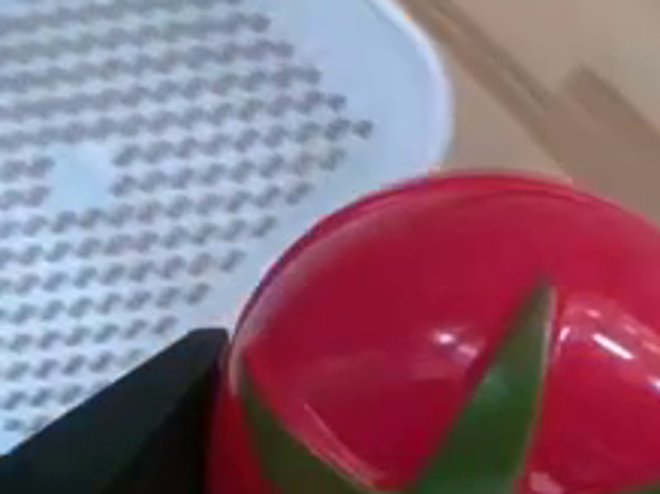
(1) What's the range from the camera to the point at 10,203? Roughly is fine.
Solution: 12 inches
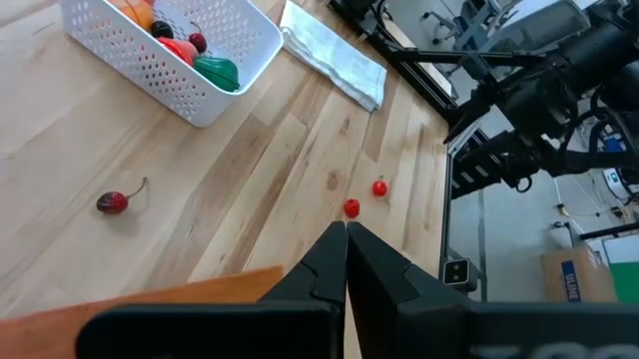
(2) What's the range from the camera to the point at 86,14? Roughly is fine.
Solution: 11 inches
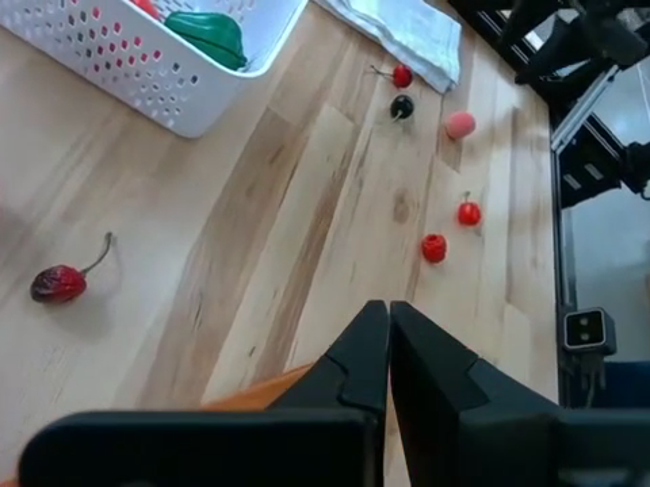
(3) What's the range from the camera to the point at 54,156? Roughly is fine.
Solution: 10 inches
